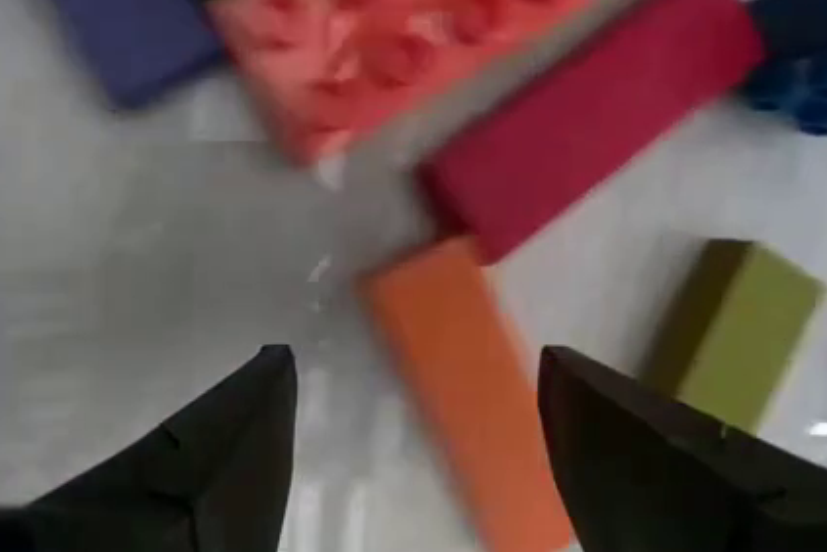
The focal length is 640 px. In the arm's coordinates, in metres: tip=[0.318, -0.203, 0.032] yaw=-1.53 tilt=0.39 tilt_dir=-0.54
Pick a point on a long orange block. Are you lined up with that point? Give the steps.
Long orange block: pixel (468, 402)
Spot straight below the gripper: (362, 353)
Gap right in the picture ≈ 0.019 m
Gap up in the picture ≈ -0.009 m
Picture right, in the arm's axes = (cos(yaw), sin(yaw)) = (cos(-1.53), sin(-1.53)) = (0.041, -0.999)
Picture up, in the arm's axes = (-sin(yaw), cos(yaw)) = (0.999, 0.041)
Move = gap right * picture right + gap up * picture up = 0.019 * (0.041, -0.999) + (-0.009) * (0.999, 0.041) = (-0.008, -0.019) m
New position = tip + move = (0.318, -0.203) + (-0.008, -0.019) = (0.310, -0.222) m
Length of the move = sqrt((-0.008)^2 + (-0.019)^2) = 0.021 m
Lined up (within 0.02 m)? 0.021 >= 0.02, so no
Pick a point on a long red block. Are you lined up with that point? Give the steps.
Long red block: pixel (595, 108)
Spot straight below the gripper: (362, 353)
Gap right in the picture ≈ 0.044 m
Gap up in the picture ≈ 0.052 m
Picture right, in the arm's axes = (cos(yaw), sin(yaw)) = (cos(-1.53), sin(-1.53)) = (0.041, -0.999)
Picture up, in the arm's axes = (-sin(yaw), cos(yaw)) = (0.999, 0.041)
Move = gap right * picture right + gap up * picture up = 0.044 * (0.041, -0.999) + 0.052 * (0.999, 0.041) = (0.054, -0.042) m
New position = tip + move = (0.318, -0.203) + (0.054, -0.042) = (0.372, -0.245) m
Length of the move = sqrt(0.054^2 + (-0.042)^2) = 0.068 m
Lined up (within 0.02 m)? 0.068 >= 0.02, so no
